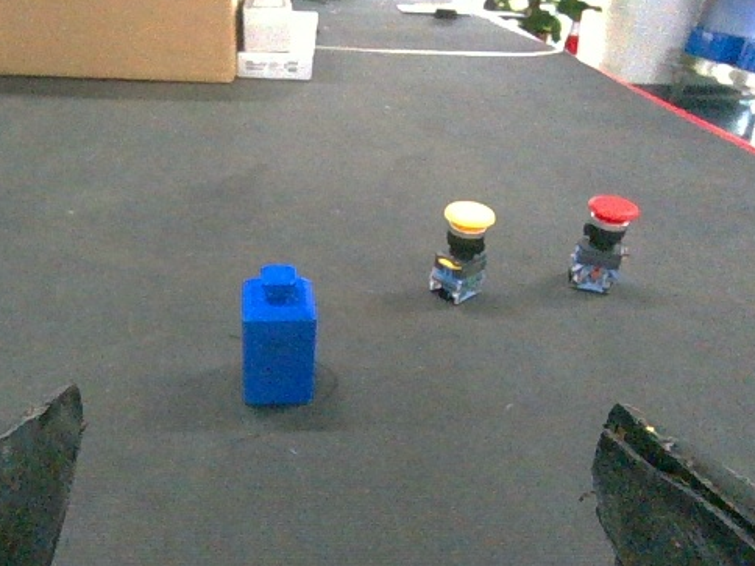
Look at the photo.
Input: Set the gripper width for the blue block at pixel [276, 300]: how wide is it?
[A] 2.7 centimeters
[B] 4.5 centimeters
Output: [B]
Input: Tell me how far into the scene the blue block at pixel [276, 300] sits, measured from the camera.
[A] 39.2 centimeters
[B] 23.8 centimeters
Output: [A]
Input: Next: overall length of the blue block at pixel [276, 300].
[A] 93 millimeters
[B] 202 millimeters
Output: [A]
